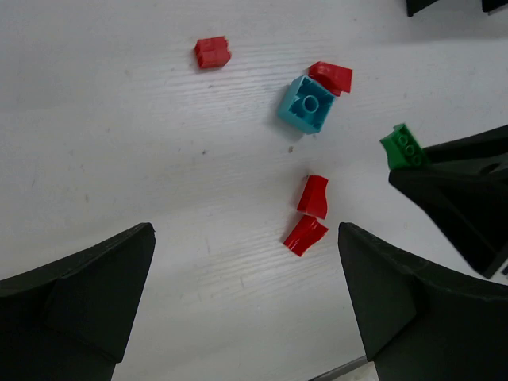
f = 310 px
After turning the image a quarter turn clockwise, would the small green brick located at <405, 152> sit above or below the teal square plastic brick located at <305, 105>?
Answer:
Below
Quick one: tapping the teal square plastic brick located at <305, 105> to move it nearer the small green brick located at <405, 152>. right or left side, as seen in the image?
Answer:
Left
